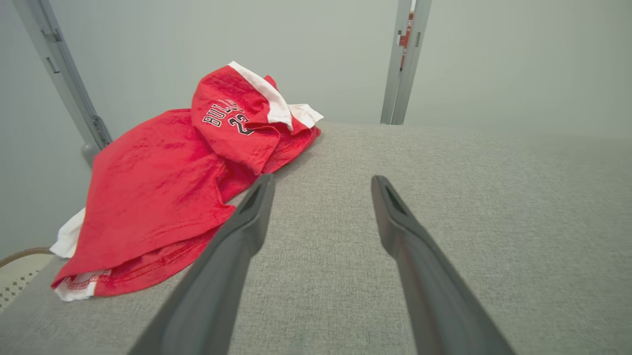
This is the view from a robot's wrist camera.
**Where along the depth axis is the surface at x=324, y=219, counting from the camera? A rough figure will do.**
Maybe 24 cm.

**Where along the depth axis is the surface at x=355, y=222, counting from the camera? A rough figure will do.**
Maybe 24 cm.

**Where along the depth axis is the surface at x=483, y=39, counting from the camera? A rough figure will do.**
Maybe 60 cm.

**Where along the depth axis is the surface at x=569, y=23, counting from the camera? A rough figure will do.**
Maybe 56 cm.

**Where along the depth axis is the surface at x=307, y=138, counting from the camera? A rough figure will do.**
Maybe 32 cm.

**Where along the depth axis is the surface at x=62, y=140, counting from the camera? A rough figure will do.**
Maybe 63 cm.

